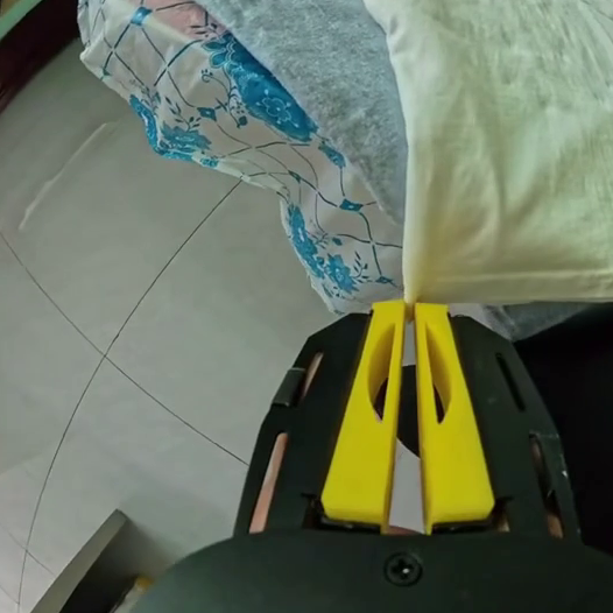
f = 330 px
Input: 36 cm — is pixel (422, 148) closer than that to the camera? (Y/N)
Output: Y.
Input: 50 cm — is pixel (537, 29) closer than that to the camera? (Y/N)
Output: Y.
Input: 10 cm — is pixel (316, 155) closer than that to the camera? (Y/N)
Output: N.
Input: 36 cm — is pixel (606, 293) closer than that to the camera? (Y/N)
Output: Y.
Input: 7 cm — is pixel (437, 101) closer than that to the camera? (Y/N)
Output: N.
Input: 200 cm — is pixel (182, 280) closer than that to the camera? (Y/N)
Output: Y.
